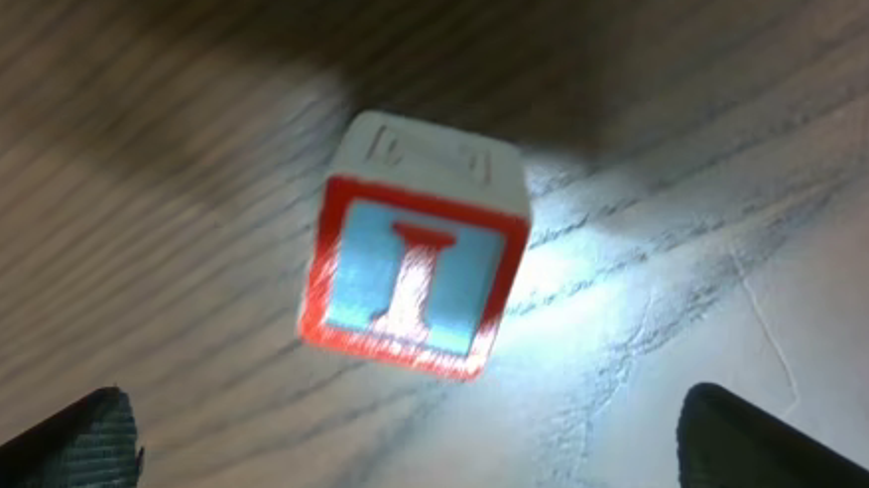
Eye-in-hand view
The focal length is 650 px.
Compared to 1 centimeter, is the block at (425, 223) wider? Yes
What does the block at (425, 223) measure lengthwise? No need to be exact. About 4 centimeters
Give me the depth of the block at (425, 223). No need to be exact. About 9 centimeters
